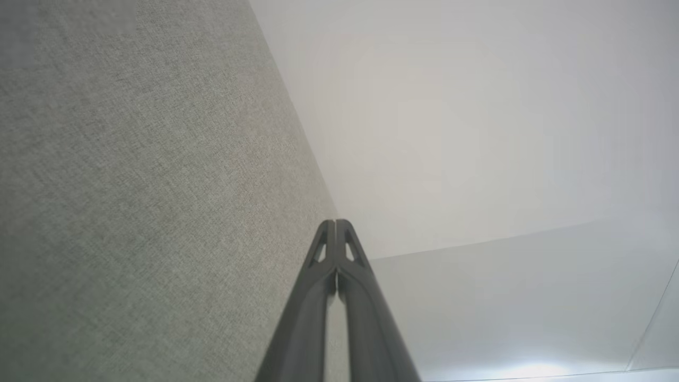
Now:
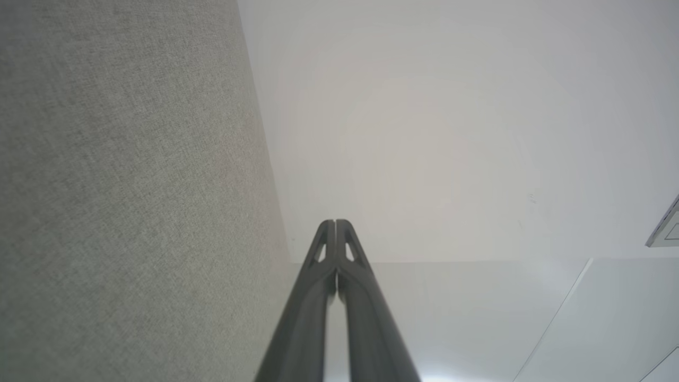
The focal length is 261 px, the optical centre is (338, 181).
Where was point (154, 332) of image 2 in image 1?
[245, 325]
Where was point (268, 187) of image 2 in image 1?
[321, 189]
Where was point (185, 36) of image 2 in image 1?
[223, 69]
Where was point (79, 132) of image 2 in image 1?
[160, 165]
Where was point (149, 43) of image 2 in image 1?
[197, 82]
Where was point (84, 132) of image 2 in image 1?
[164, 164]
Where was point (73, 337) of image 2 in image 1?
[183, 330]
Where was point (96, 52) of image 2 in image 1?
[159, 99]
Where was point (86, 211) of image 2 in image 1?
[177, 227]
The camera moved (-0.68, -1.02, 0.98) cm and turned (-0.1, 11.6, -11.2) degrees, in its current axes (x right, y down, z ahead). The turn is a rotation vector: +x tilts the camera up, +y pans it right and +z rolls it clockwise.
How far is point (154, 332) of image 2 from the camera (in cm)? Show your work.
In image 1: (245, 325)
Lens distortion: too large to triangulate
Estimated depth: about 17.0 cm
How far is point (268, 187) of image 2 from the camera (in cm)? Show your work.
In image 1: (321, 189)
Lens distortion: small
With the camera's turn undone = (321, 189) rotated by (0.1, -11.6, 11.2) degrees = (266, 180)
Disparity in y = 180 - 187 = -7 px, too small to triangulate
Estimated depth: about 40.0 cm
